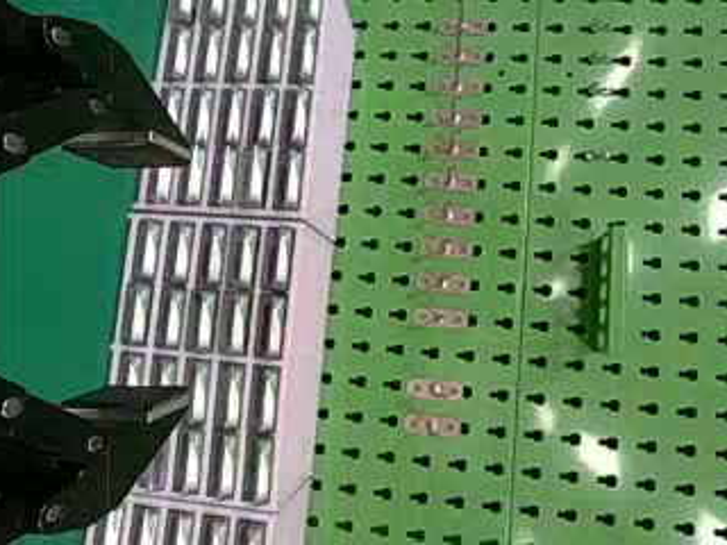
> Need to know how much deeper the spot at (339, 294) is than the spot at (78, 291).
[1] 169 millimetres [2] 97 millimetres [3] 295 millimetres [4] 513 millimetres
[1] 169 millimetres
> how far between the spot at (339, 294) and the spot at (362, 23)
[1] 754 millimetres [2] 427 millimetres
[2] 427 millimetres
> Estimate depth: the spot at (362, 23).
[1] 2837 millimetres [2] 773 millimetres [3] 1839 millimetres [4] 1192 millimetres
[2] 773 millimetres
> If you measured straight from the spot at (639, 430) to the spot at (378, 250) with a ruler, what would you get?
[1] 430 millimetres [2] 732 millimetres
[1] 430 millimetres
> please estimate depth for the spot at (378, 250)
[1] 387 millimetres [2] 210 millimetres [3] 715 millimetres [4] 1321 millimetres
[3] 715 millimetres
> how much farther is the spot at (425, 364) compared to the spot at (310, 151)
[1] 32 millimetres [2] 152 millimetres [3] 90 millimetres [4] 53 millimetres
[3] 90 millimetres
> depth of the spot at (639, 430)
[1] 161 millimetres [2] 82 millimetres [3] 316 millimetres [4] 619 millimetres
[4] 619 millimetres
